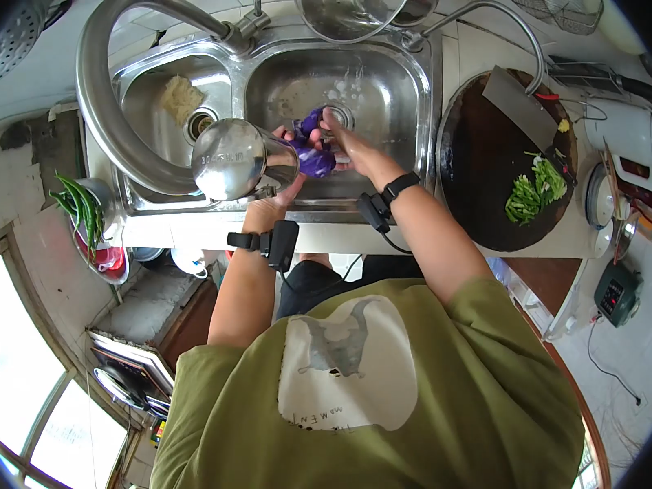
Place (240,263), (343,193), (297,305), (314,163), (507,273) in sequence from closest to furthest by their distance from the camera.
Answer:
(240,263) < (314,163) < (297,305) < (343,193) < (507,273)

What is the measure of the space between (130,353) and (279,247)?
94.8 centimetres

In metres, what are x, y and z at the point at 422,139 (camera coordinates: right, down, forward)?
(0.186, -0.200, 0.423)

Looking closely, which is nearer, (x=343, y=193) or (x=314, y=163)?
(x=314, y=163)

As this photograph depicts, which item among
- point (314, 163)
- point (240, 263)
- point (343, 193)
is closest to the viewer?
point (240, 263)

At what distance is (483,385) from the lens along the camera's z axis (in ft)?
0.480

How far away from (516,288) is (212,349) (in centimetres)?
192.4

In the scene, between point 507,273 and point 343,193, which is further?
point 507,273

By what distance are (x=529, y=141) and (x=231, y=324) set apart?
0.614 m

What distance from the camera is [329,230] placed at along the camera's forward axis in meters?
0.493

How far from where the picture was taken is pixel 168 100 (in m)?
0.474

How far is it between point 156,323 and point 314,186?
3.136 feet

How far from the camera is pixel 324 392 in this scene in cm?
19.2

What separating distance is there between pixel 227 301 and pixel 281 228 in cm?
12.8

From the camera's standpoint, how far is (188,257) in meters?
1.070

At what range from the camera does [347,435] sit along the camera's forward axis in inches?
6.24

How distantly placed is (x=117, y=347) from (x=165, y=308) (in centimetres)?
33.3

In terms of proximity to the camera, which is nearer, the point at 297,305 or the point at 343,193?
the point at 297,305

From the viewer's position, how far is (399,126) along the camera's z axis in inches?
20.04

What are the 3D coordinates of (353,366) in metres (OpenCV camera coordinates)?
(0.028, 0.119, 0.223)

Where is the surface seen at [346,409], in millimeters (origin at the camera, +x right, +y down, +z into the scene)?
(18, 133, 170)

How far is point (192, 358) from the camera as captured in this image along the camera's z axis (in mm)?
271

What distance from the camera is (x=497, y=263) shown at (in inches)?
47.03
